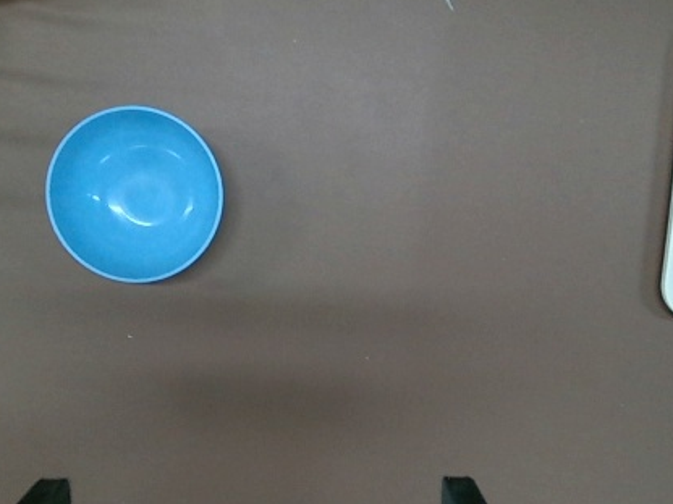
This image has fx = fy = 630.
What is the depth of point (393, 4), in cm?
51.9
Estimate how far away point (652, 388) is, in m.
0.559
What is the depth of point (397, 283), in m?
0.544
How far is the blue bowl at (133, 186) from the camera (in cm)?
48.3
